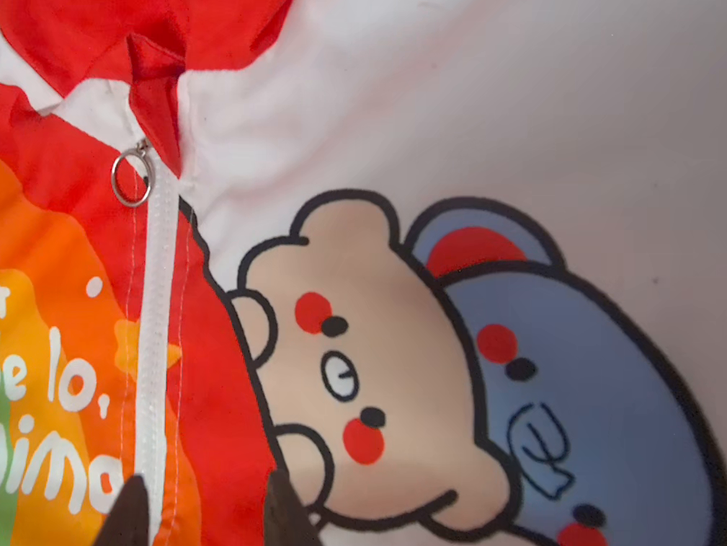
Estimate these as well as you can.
lens-to-zip near (x=158, y=316) distance - 17.3cm
lens-to-point (x=127, y=253) distance - 17.7cm
lens-to-point (x=88, y=109) distance - 17.5cm
lens-to-point (x=376, y=228) distance - 16.2cm
lens-to-point (x=222, y=38) distance - 16.5cm
lens-to-point (x=640, y=16) distance - 15.2cm
estimated 3D distance, point (x=640, y=16) to the zip near (x=158, y=316) - 17.0cm
